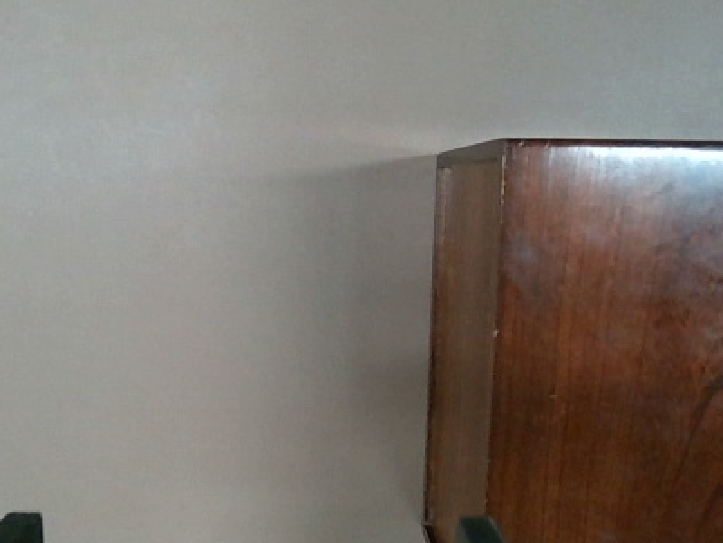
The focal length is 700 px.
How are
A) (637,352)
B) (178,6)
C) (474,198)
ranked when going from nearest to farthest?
(637,352) < (474,198) < (178,6)

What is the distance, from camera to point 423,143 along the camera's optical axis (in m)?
0.616

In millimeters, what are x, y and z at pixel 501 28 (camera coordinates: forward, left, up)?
(609, -117, 205)

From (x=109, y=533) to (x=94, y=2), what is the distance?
479 mm

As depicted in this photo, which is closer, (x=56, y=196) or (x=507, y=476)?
(x=507, y=476)

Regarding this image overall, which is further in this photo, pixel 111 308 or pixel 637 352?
pixel 111 308

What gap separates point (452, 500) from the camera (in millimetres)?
528

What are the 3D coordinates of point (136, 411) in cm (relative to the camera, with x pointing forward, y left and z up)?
(62.4, 20.7, -12.9)

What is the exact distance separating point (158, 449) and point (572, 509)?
0.370m

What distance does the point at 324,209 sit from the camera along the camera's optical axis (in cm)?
61.6

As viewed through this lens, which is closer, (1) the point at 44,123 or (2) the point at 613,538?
(2) the point at 613,538

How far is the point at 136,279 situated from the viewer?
2.001ft

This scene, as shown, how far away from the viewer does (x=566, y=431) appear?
43.4cm

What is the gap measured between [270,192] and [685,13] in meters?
0.382

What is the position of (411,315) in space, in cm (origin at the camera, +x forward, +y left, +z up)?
(63.3, -4.3, -4.0)

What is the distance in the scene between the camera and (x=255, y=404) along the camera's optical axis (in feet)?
2.072

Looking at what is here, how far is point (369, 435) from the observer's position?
64.3 cm

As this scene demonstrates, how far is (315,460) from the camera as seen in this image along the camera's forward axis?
642 mm

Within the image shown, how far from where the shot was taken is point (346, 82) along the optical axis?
1.983 feet

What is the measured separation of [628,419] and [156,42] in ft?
1.526

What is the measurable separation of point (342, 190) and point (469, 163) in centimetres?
14.4

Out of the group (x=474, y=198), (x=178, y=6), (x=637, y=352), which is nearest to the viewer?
(x=637, y=352)

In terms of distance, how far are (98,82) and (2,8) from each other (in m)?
0.102
